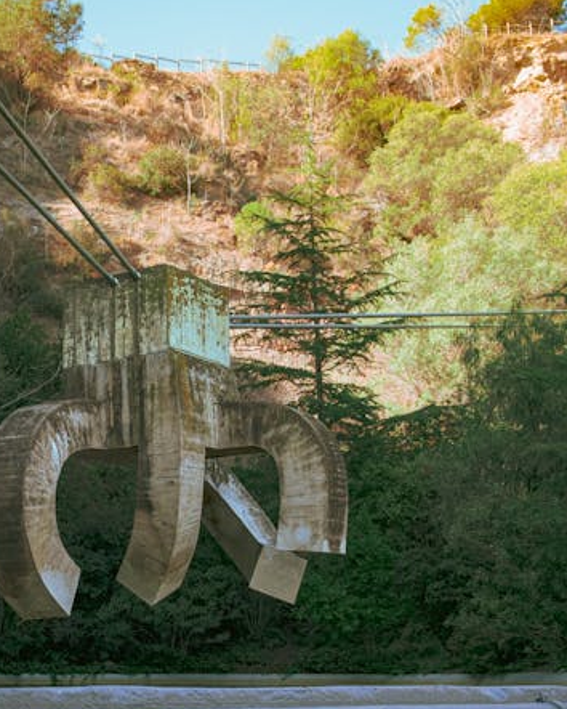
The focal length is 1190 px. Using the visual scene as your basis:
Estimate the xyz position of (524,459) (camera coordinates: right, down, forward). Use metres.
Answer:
(4.14, 1.80, 20.54)

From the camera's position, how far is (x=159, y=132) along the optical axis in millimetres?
52344

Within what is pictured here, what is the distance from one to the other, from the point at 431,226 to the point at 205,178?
1002 cm

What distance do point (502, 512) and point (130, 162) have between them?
33.4 m

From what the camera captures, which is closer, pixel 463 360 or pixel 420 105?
pixel 463 360

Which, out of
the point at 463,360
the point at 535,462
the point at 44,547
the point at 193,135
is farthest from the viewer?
the point at 193,135

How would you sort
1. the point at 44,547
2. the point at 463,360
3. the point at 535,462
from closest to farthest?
the point at 44,547 < the point at 535,462 < the point at 463,360

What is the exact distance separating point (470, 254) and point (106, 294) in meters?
27.9

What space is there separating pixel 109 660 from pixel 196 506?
16171 mm

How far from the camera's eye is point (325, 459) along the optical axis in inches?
261

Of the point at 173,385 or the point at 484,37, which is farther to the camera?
the point at 484,37

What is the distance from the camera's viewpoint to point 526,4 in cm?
6382

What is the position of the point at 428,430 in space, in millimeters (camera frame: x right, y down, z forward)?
(3088, 1620, 25441)

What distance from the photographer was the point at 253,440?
6.74 m

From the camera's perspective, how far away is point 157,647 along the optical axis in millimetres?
21762

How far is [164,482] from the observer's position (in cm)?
629

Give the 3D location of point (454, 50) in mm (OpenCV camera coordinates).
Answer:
(8086, -14389, 56433)

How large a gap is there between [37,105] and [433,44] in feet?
66.5

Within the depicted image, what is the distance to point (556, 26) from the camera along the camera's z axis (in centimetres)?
6378

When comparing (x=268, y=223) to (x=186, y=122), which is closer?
(x=268, y=223)

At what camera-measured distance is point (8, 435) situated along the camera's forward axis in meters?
6.03

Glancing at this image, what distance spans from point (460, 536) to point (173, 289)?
562 inches

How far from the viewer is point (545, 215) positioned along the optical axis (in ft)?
122
